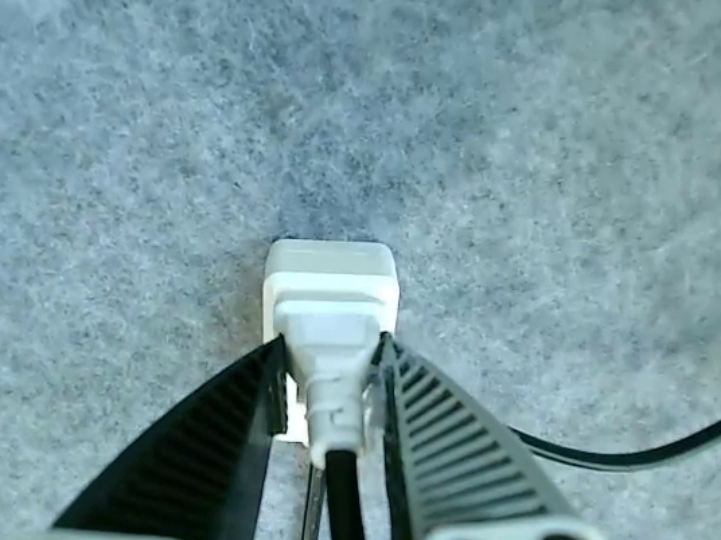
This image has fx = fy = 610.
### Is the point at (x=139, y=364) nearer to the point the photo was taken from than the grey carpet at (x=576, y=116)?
no

